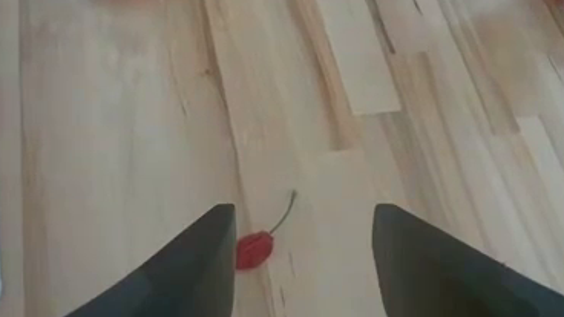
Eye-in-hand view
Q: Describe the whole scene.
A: The camera looks down at a pale wooden surface made of joined strips in varying light tones. Two dark gripper fingers reach in from the bottom edge, and a small red item with a thin stem lies by the left one. The rest of the surface is mostly clear.
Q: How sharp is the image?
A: Soft and slightly blurry
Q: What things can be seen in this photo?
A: A small red cherry-like item with a stem, two dark gripper fingers and a light wooden surface are in view.
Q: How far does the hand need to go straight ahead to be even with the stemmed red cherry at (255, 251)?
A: 17.1 cm
